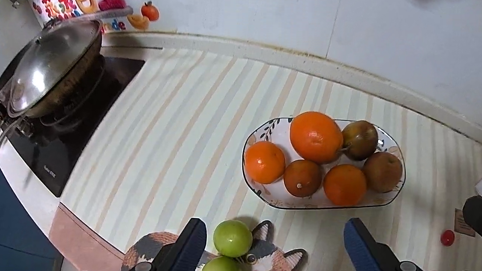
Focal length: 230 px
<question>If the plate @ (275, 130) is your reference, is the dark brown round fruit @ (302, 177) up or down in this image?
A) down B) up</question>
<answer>A</answer>
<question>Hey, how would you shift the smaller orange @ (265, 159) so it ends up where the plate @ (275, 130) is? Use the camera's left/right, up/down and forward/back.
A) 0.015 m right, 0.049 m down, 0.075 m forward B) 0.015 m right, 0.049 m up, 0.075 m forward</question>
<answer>B</answer>
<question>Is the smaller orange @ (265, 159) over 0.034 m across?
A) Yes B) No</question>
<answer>A</answer>
